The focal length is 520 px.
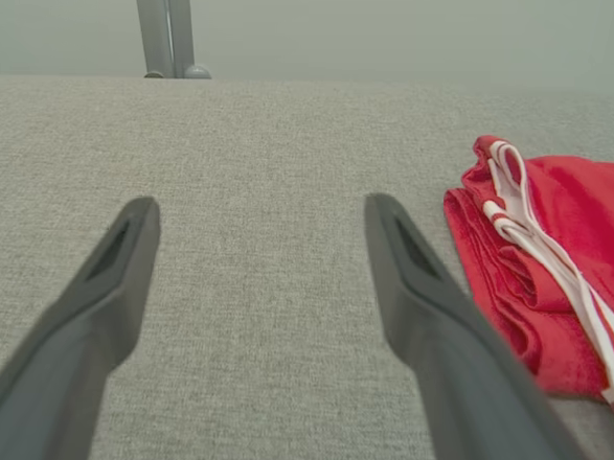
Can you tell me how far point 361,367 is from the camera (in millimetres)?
216

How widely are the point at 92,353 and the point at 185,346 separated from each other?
0.463ft

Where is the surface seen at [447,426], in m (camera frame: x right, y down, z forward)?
(0.018, 0.026, 0.074)

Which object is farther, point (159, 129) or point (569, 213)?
point (159, 129)

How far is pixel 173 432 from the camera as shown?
7.42 inches

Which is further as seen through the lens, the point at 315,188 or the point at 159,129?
the point at 159,129

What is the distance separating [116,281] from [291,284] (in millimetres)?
162

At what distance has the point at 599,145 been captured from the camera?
374 millimetres

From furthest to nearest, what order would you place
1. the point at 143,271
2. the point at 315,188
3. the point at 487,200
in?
the point at 315,188 → the point at 487,200 → the point at 143,271

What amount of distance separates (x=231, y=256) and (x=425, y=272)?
6.72 inches

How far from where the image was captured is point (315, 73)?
74.2cm

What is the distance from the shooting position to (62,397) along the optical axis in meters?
0.07

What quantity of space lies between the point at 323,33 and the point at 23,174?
0.52 meters

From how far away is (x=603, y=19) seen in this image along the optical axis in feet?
2.27

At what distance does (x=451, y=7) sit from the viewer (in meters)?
0.68

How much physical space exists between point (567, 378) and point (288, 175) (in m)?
0.17

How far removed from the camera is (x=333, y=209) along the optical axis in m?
0.28

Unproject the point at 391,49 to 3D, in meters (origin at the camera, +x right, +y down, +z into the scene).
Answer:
(0.119, -0.252, 0.718)

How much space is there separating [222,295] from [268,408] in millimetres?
55

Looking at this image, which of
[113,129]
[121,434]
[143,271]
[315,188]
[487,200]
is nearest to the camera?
[143,271]

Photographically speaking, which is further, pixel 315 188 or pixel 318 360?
pixel 315 188

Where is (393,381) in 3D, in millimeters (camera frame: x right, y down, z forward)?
(33, 58, 214)

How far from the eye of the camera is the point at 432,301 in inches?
3.28
